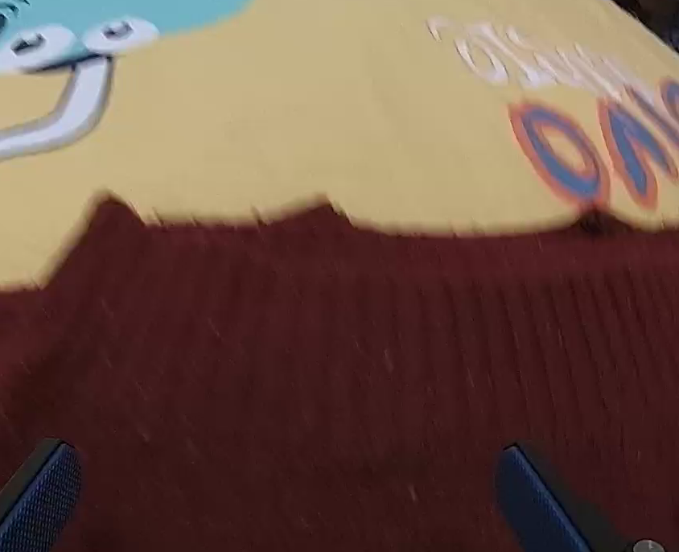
| point column 18, row 426 distance from the dark red ribbed knit garment at column 322, row 400 (centimeters) | 12 |
| point column 479, row 195 distance from the yellow bedspread at column 361, row 77 (centimeters) | 13 |
| point column 213, row 65 distance from point column 475, row 308 (centimeters) | 26 |
